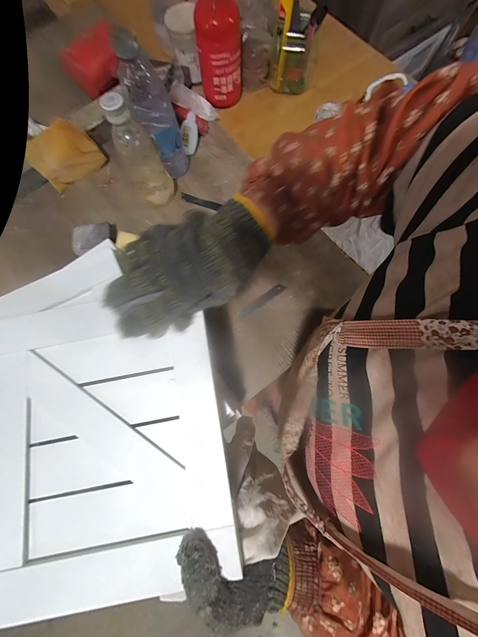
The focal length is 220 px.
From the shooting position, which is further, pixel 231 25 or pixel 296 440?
pixel 231 25

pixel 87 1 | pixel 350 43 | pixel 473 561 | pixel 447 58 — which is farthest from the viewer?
pixel 447 58

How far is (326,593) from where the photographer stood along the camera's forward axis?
21.1cm

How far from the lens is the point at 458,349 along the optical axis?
0.451ft

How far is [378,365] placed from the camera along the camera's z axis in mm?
185

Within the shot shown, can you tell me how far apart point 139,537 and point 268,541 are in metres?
0.12

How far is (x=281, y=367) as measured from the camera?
0.37 metres

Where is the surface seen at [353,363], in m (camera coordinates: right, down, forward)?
(0.103, 0.041, 0.200)

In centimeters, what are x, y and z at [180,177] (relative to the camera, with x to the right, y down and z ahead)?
(-12.1, -29.2, 46.1)

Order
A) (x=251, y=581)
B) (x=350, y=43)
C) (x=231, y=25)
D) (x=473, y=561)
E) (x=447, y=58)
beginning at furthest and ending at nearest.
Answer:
(x=447, y=58)
(x=350, y=43)
(x=231, y=25)
(x=251, y=581)
(x=473, y=561)

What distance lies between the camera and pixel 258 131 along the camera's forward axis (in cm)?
49.5

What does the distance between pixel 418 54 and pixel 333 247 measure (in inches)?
62.77

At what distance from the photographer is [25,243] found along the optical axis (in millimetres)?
437

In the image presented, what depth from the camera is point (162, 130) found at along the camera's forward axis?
37.1cm

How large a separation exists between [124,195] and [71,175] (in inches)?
4.36

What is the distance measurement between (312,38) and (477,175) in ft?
1.84

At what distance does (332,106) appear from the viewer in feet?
1.35

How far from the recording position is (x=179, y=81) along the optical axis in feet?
1.42

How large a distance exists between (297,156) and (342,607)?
412 millimetres

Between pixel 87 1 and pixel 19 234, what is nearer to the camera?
pixel 19 234

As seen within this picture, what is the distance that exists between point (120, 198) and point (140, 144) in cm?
15.3

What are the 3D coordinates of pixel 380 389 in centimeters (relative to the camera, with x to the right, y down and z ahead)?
(11.5, 5.8, 18.2)
